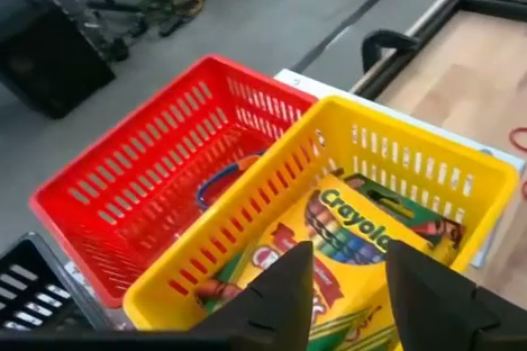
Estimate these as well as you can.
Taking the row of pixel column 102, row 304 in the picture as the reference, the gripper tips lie above it.
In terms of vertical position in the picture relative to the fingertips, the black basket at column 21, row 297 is further down.
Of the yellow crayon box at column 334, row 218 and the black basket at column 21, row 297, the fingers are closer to the yellow crayon box.
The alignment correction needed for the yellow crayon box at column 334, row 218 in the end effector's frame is 0.3 centimeters left and 2.3 centimeters down.
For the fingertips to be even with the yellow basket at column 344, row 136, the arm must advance 12.1 centimeters.
